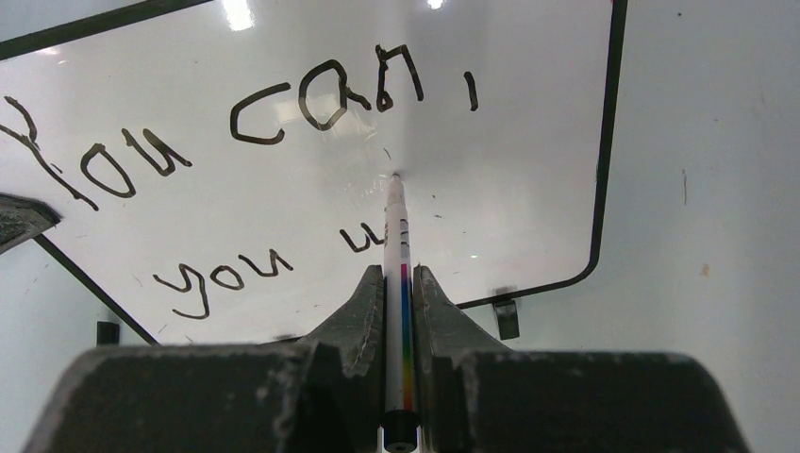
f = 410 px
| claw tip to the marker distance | 67 mm |
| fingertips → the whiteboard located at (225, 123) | 104 mm |
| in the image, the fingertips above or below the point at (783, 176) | below |
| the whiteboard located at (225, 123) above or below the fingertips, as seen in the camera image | above |
